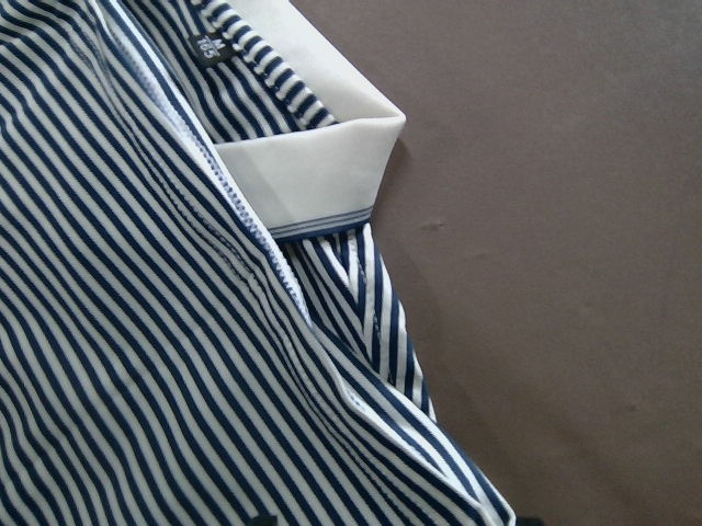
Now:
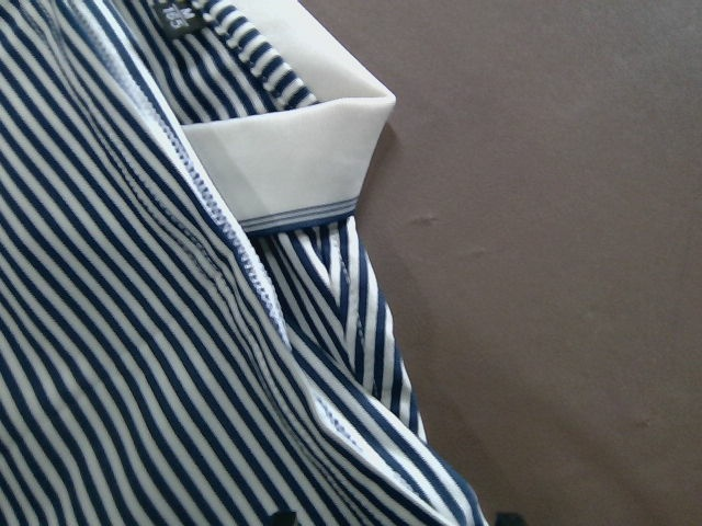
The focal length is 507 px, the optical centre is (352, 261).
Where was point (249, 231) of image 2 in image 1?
[277, 238]
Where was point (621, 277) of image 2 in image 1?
[612, 276]
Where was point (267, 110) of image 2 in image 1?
[290, 129]
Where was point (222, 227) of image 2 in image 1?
[254, 234]
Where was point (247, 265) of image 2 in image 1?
[277, 267]
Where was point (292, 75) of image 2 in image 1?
[313, 98]
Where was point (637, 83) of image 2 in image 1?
[628, 98]
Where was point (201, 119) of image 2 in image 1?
[232, 138]
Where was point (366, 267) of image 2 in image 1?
[381, 269]
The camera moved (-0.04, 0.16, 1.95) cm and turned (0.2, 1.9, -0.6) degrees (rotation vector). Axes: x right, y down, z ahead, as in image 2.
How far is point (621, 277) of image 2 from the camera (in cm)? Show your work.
In image 1: (612, 276)
Lens distortion: small
With the camera's turn undone = (612, 276) rotated by (-0.2, -1.9, 0.6) degrees = (591, 280)
Shift in x = 591 - 621 = -30 px
Pixels from centre = 591 - 352 = 239 px
Depth = (focal length · move right - pixels from centre · move ahead) / shift = (507 · (-0.04) - 239 · 1.95) / (-30) = (-20.28 - 466.05) / (-30) = -486.33 / (-30) = 16.2 cm
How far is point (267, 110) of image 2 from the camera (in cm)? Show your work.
In image 1: (290, 129)
Lens distortion: small
With the camera's turn undone = (290, 129) rotated by (-0.2, -1.9, 0.6) degrees = (274, 130)
Shift in y = 130 - 110 = 20 px
Pixels from centre = 130 - 261 = -131 px
Depth = (focal length · move down - pixels from centre · move ahead) / shift = (507 · 0.16 - (-131) · 1.95) / 20 = (81.12 - (-255.45)) / 20 = 336.57 / 20 = 16.8 cm
